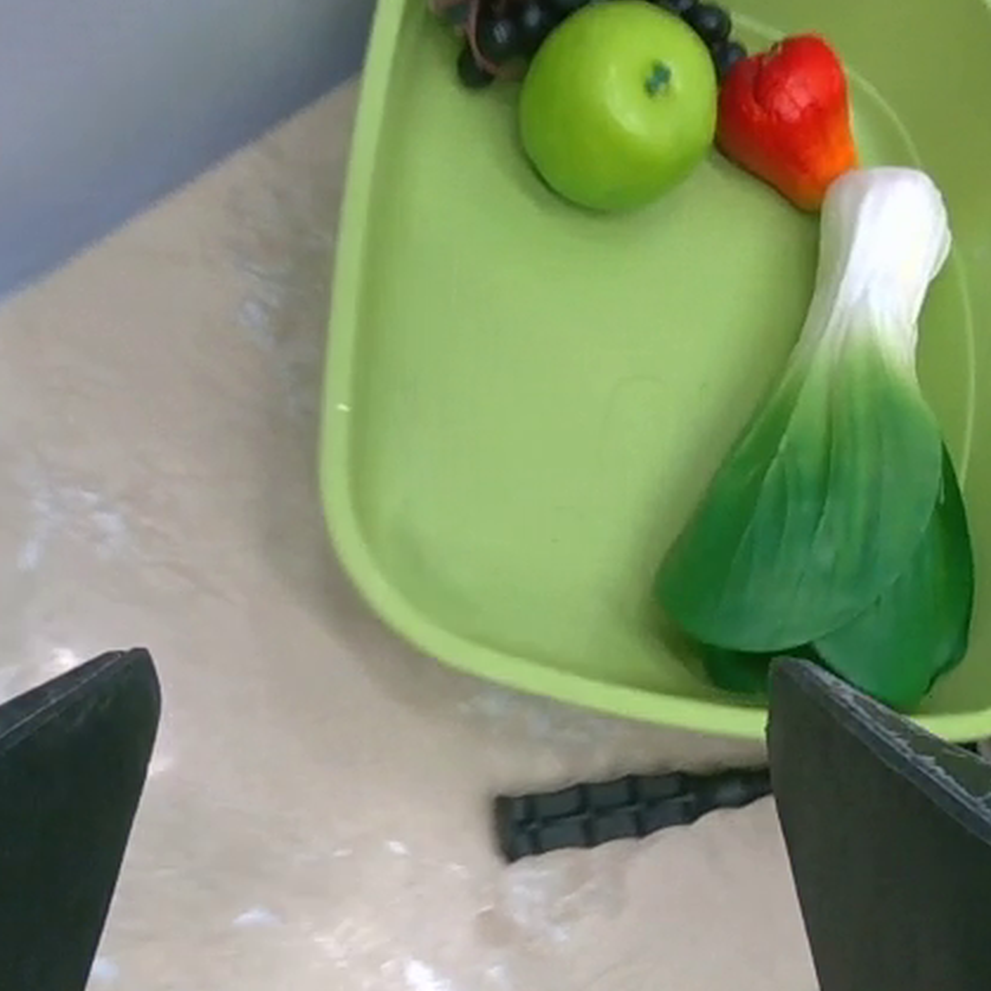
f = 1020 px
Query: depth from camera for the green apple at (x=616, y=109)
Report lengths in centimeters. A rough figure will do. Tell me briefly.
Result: From where the picture was taken, the green apple at (x=616, y=109) is about 39 cm away.
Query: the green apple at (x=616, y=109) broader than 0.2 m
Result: No.
